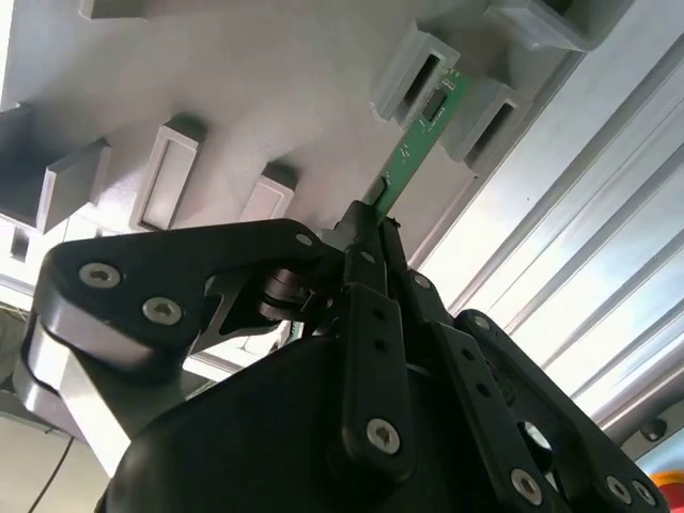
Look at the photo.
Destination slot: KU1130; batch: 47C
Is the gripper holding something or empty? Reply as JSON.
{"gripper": "holding something"}
Which sits in front relative to the camera, the surface at x=563, y=407 or the surface at x=441, y=459?
The surface at x=441, y=459.
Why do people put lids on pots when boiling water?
A lid traps heat, so the water boils sooner.
Distance of the surface at x=65, y=360 from the lens? (in inches) Spell it out.
Three inches.
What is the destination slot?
The destination slot is KU1130.
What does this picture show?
A black robot gripper holds a thin green circuit board near grey slotted blocks on a grey surface.
Which has the larger distance to the camera, the surface at x=586, y=421 or the grey plastic holder block at x=408, y=66?
The grey plastic holder block at x=408, y=66.
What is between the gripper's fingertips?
A thin green circuit board
